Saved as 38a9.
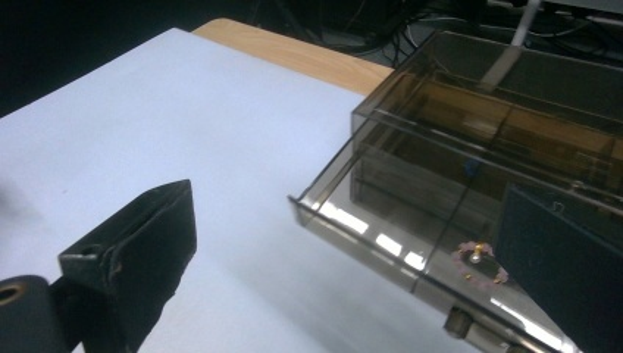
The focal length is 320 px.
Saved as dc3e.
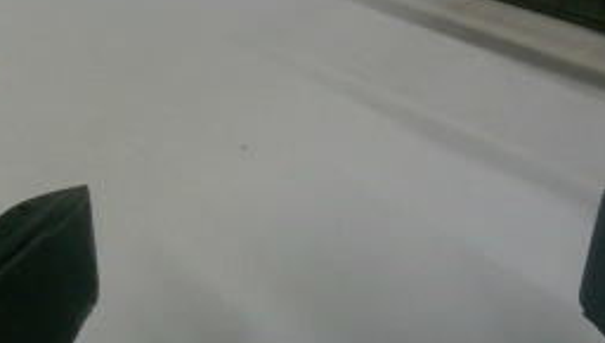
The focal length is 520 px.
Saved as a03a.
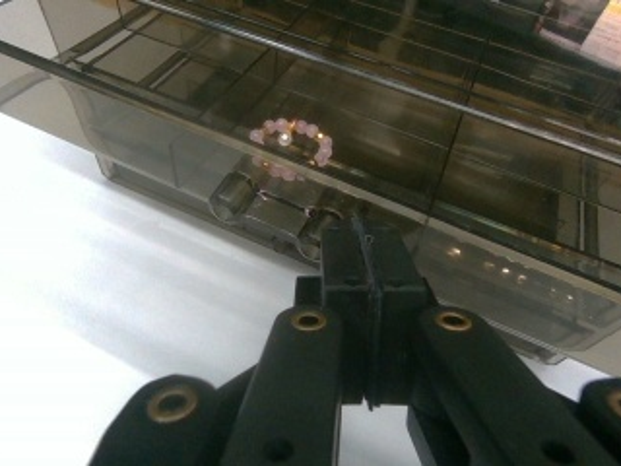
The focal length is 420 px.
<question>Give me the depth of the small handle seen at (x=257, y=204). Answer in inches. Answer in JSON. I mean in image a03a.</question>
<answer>{"estimate_in": 5.0}</answer>
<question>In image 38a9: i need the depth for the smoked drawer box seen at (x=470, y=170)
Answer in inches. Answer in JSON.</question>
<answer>{"estimate_in": 7.3}</answer>
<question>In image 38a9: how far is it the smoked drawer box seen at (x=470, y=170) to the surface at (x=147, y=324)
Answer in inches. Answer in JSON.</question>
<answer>{"estimate_in": 7.0}</answer>
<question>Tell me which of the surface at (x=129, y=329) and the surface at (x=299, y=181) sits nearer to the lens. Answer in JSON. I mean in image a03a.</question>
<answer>{"estimate": "surface at (x=299, y=181)"}</answer>
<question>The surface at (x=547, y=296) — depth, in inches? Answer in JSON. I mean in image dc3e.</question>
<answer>{"estimate_in": 6.0}</answer>
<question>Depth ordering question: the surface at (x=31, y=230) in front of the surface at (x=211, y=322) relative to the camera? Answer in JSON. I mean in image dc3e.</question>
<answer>{"estimate": true}</answer>
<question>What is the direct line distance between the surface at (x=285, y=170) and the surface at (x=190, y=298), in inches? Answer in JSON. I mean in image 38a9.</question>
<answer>{"estimate_in": 5.7}</answer>
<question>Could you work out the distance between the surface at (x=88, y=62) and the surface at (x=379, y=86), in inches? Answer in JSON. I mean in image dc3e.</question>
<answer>{"estimate_in": 5.6}</answer>
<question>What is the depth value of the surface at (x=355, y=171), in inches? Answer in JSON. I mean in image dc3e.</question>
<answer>{"estimate_in": 7.6}</answer>
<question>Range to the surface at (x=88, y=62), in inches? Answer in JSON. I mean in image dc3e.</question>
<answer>{"estimate_in": 9.8}</answer>
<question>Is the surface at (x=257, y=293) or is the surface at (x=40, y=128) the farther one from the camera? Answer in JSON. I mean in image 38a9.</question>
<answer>{"estimate": "surface at (x=40, y=128)"}</answer>
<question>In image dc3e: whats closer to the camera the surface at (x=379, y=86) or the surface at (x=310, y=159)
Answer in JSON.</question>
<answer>{"estimate": "surface at (x=310, y=159)"}</answer>
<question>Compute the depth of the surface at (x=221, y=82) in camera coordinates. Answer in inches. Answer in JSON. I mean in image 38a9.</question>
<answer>{"estimate_in": 17.2}</answer>
